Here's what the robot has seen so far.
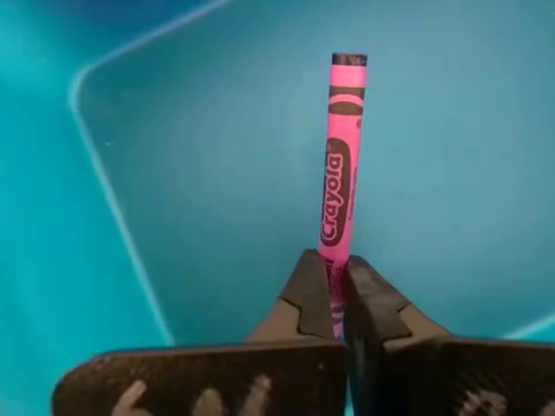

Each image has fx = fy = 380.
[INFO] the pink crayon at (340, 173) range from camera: 9.4 cm
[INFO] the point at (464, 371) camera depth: 4.0 cm
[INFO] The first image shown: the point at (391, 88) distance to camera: 15.5 cm
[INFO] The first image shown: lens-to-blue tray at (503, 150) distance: 14.5 cm
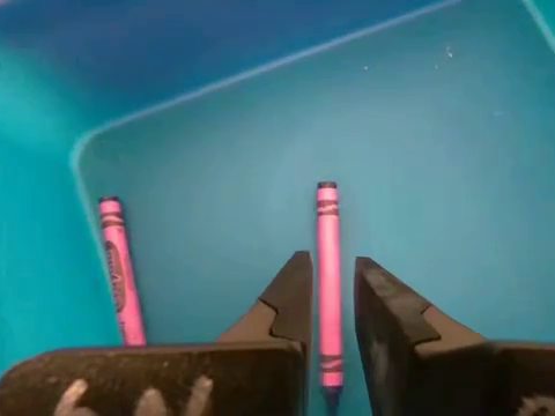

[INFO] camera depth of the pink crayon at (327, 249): 15.8 cm
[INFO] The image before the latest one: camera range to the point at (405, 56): 15.6 cm
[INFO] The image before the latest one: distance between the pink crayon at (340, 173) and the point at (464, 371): 6.1 cm
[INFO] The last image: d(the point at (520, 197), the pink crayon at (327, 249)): 9.5 cm
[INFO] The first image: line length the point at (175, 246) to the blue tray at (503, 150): 14.1 cm
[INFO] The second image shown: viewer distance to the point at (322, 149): 18.1 cm
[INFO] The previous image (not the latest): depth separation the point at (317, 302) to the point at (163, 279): 8.7 cm
